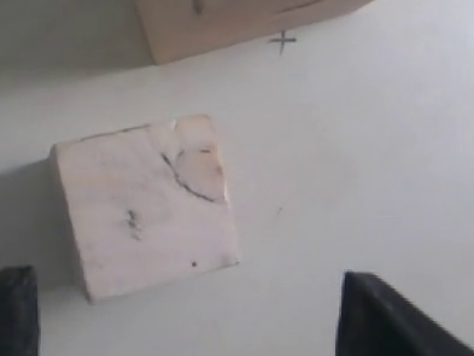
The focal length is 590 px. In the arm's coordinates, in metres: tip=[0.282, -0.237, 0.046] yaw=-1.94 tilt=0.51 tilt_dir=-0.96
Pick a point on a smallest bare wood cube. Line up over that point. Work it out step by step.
Smallest bare wood cube: at (145, 188)
Where the gripper would land: (165, 292)
Offset right in the picture ~ -0.005 m
Offset up in the picture ~ 0.025 m
Picture right, in the arm's axes = (cos(yaw), sin(yaw)) = (cos(-1.94), sin(-1.94)) = (-0.361, -0.933)
Picture up, in the arm's axes = (-sin(yaw), cos(yaw)) = (0.933, -0.361)
Move = offset right * picture right + offset up * picture up = -0.005 * (-0.361, -0.933) + 0.025 * (0.933, -0.361) = (0.025, -0.004) m
New position = tip + move = (0.282, -0.237) + (0.025, -0.004) = (0.307, -0.241) m
Distance to move = sqrt(0.025**2 + (-0.004)**2) = 0.025 m
Lined up to begin with (within 0.02 m)? 0.025 >= 0.02, so no
